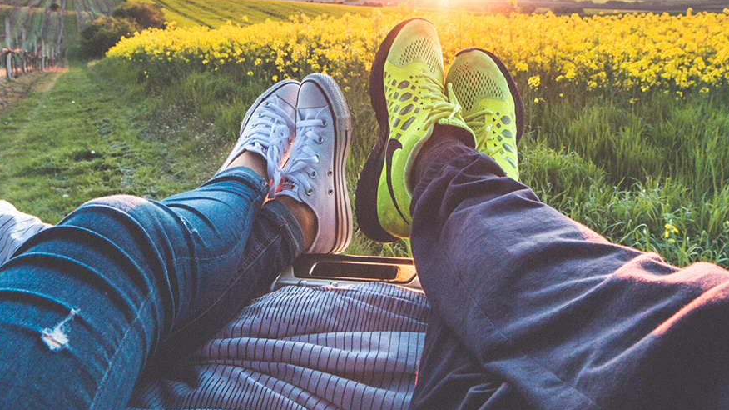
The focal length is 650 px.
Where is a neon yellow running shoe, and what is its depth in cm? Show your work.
Position in the image: (402, 125)
Edges: (379, 241), (421, 18)
Size in pixels = √((421 − 379)² + (241 − 18)²) = 227 px
Physical size ≈ 29.2 cm
Depth = focal length × physical size / size in pixels = 650 × 29.2 / 227 = 83.6 cm
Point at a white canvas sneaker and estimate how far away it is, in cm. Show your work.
Position in the image: (320, 161)
Edges: (316, 73), (325, 252)
Size in pixels = √((325 − 316)² + (252 − 73)²) = 179 px
Physical size ≈ 23.0 cm
Depth = focal length × physical size / size in pixels = 650 × 23.0 / 179 = 83.5 cm
